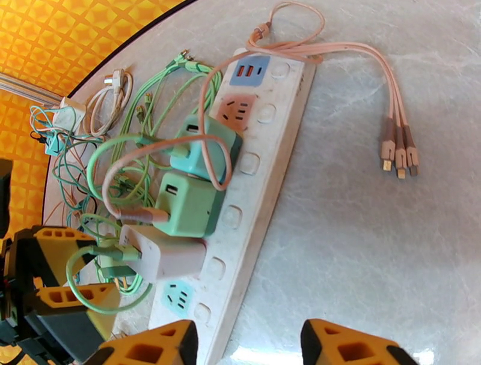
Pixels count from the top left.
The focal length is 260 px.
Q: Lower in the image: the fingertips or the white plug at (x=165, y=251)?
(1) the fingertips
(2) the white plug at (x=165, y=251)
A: (1) the fingertips
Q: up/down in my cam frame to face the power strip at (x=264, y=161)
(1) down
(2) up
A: (2) up
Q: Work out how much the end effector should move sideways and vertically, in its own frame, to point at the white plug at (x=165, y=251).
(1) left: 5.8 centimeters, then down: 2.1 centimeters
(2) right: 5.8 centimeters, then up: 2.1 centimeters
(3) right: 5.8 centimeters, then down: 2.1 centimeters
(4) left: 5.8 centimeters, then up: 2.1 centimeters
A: (1) left: 5.8 centimeters, then down: 2.1 centimeters
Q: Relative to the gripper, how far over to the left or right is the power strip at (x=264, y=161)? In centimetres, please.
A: right: 0.9 centimeters
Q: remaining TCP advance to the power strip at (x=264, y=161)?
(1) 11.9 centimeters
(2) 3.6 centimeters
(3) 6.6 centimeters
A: (1) 11.9 centimeters
